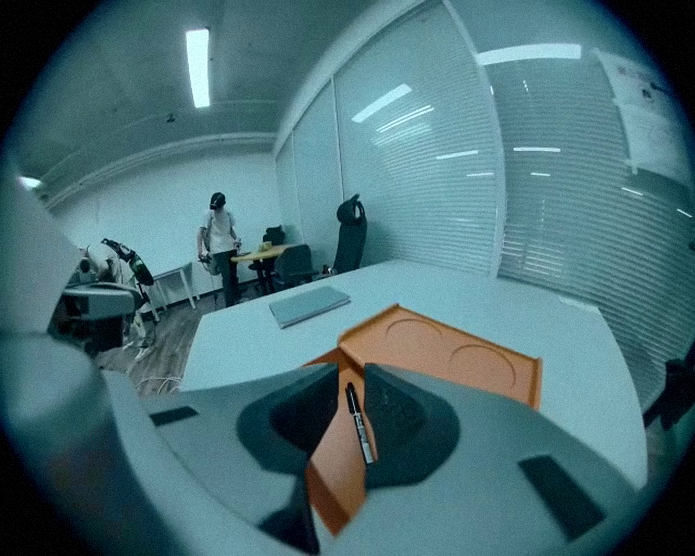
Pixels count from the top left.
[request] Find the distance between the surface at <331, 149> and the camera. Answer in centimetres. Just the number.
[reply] 122.4
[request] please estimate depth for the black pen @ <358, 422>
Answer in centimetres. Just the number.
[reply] 16.3
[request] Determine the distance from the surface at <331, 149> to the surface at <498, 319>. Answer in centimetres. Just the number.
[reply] 164.5
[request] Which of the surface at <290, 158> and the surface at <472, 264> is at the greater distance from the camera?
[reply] surface at <290, 158>
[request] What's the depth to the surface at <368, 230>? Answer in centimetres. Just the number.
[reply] 116.3
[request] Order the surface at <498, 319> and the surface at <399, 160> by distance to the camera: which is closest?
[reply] surface at <498, 319>
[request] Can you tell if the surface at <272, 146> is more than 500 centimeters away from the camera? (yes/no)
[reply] no
